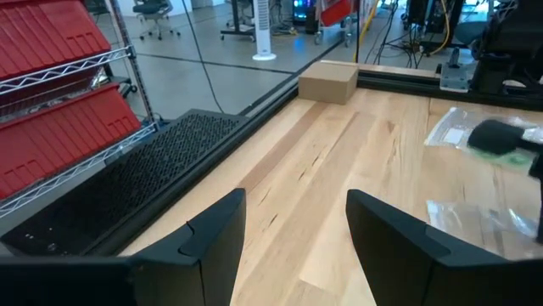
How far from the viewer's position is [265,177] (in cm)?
39.5

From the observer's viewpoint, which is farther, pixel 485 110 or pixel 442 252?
pixel 485 110

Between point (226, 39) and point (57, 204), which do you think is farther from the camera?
point (226, 39)

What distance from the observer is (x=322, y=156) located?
0.427 metres

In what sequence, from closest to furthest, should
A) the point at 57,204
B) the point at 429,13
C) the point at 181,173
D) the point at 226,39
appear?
the point at 181,173
the point at 57,204
the point at 429,13
the point at 226,39

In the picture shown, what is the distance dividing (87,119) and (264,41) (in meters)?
2.631

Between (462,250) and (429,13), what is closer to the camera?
(462,250)

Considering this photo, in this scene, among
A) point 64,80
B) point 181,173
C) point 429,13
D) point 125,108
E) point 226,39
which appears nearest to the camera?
point 181,173

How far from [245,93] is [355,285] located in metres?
2.449

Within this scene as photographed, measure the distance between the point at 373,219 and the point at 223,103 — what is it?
2427mm

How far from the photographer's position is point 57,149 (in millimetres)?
984

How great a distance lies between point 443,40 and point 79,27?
348.8cm

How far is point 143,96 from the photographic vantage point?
1182mm

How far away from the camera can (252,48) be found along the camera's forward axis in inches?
152.07

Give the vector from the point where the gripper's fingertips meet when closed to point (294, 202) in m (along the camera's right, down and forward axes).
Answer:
(0.017, 0.040, 0.240)

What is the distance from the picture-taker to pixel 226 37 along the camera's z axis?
448.7cm

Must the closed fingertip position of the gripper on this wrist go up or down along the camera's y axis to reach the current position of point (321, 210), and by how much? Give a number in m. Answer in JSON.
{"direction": "down", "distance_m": 0.047}

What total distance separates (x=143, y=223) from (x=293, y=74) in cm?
281.0

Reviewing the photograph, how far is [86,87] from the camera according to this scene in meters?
1.103

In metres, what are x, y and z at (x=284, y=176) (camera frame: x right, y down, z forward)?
(0.016, 0.029, 0.394)

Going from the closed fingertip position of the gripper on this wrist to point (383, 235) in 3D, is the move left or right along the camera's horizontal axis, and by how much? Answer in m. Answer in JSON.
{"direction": "right", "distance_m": 0.021}

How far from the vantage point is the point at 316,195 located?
1.173 feet

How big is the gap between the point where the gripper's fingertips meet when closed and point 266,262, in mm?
193

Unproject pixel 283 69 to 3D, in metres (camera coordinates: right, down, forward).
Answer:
(0.113, -0.967, 3.079)

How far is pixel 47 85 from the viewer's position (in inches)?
36.14

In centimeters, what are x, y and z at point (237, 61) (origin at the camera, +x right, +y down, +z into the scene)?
(-44.3, -116.3, 340.0)

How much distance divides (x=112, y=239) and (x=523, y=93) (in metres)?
0.726
